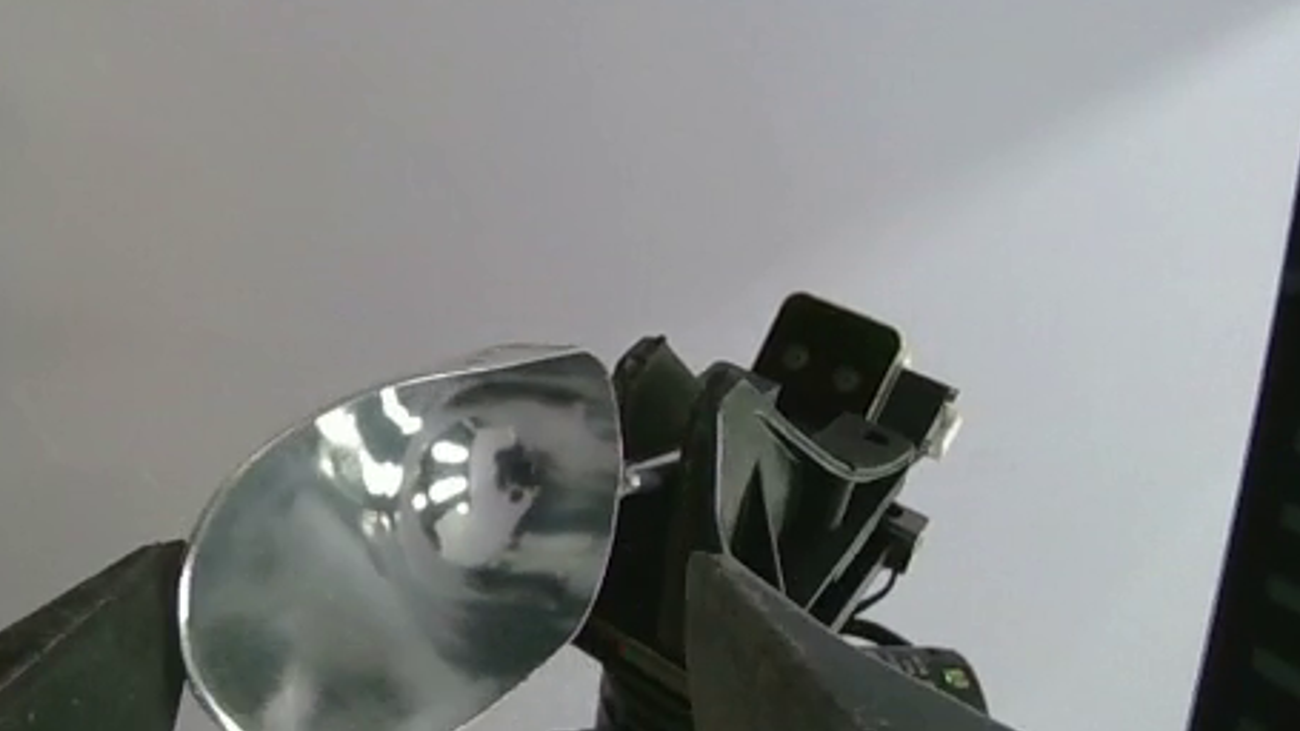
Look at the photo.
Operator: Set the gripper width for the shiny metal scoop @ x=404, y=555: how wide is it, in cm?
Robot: Around 5.5 centimeters, I'd say.
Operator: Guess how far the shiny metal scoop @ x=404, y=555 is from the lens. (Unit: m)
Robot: Estimated at 0.169 meters.
